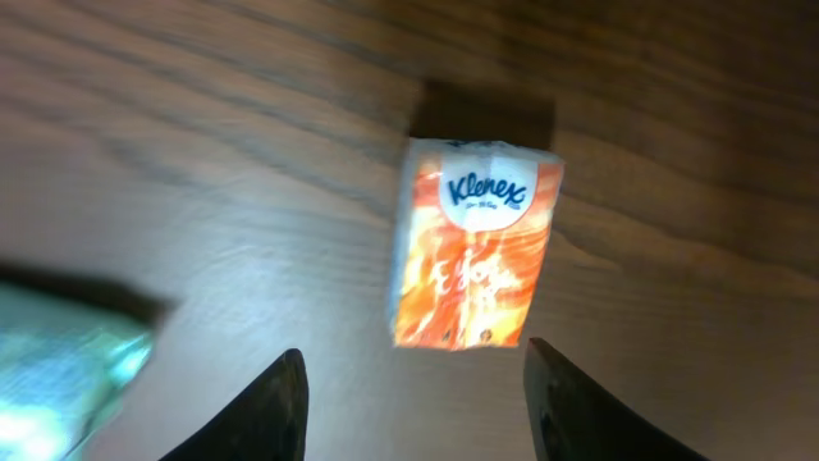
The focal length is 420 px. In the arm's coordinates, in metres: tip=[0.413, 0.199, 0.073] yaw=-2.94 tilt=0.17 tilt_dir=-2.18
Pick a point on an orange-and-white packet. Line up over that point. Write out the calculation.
Orange-and-white packet: pixel (479, 186)
Going straight down, the gripper lands at: (382, 254)
Offset right in the image ≈ 0.030 m
Offset up in the image ≈ 0.035 m
Image right, in the arm's axes = (cos(yaw), sin(yaw)) = (cos(-2.94), sin(-2.94)) = (-0.980, -0.200)
Image up, in the arm's axes = (-sin(yaw), cos(yaw)) = (0.200, -0.980)
Move = offset right * image right + offset up * image up = 0.030 * (-0.980, -0.200) + 0.035 * (0.200, -0.980) = (-0.022, -0.040) m
Target = tip + move = (0.413, 0.199) + (-0.022, -0.040) = (0.391, 0.159) m
Distance to move = sqrt((-0.022)^2 + (-0.040)^2) = 0.046 m
Lined up before moving (within 0.02 m)? 0.046 >= 0.02, so no
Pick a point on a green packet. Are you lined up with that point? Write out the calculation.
Green packet: pixel (74, 347)
Going straight down, the gripper lands at: (382, 254)
Offset right in the image ≈ -0.107 m
Offset up in the image ≈ -0.021 m
Image right, in the arm's axes = (cos(yaw), sin(yaw)) = (cos(-2.94), sin(-2.94)) = (-0.980, -0.200)
Image up, in the arm's axes = (-sin(yaw), cos(yaw)) = (0.200, -0.980)
Move = offset right * image right + offset up * image up = -0.107 * (-0.980, -0.200) + (-0.021) * (0.200, -0.980) = (0.101, 0.042) m
Target = tip + move = (0.413, 0.199) + (0.101, 0.042) = (0.514, 0.241) m
Distance to move = sqrt(0.101^2 + 0.042^2) = 0.109 m
Lined up (within 0.02 m)? 0.109 >= 0.02, so no
